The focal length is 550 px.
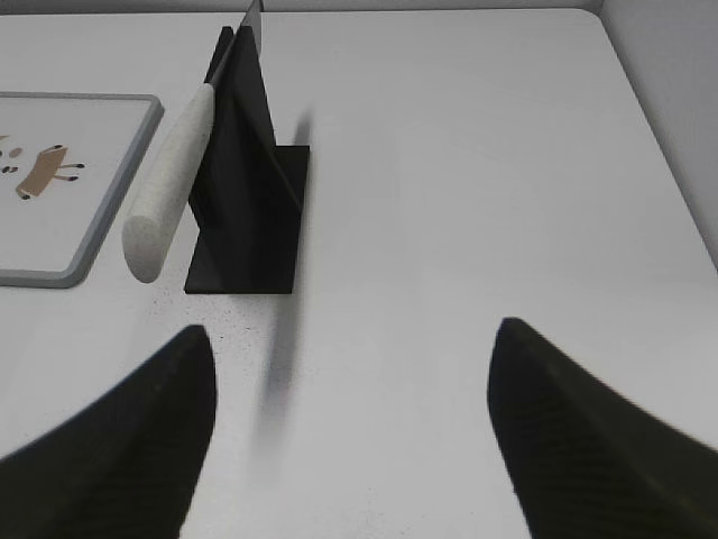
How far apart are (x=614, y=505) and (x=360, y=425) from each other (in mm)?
277

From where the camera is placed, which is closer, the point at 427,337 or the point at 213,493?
the point at 213,493

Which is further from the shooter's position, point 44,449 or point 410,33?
point 410,33

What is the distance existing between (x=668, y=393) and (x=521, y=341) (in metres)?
0.296

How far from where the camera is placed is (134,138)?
504mm

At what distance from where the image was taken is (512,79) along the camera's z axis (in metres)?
0.550

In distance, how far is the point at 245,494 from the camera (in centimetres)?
31.5

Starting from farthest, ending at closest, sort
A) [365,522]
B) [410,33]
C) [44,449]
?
1. [410,33]
2. [365,522]
3. [44,449]

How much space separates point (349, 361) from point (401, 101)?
11.02 inches

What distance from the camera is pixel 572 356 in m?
0.361

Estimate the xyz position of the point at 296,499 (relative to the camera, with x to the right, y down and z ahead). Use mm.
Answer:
(-36, 141, 312)

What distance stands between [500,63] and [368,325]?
33.8 centimetres

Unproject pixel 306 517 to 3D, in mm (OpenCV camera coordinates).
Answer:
(-30, 148, 306)

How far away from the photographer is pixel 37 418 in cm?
34.8

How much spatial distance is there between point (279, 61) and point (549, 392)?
0.556 meters

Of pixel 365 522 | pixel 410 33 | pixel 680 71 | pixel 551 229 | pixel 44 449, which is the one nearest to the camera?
pixel 44 449

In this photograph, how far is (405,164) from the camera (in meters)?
0.479

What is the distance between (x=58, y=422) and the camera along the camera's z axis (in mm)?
346

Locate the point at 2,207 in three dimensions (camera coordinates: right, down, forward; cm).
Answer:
(-29.5, -3.4, 45.7)

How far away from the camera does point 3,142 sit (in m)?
0.509

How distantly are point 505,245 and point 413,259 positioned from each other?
71mm

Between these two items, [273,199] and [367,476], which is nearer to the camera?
[367,476]

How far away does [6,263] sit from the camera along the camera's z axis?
0.420m
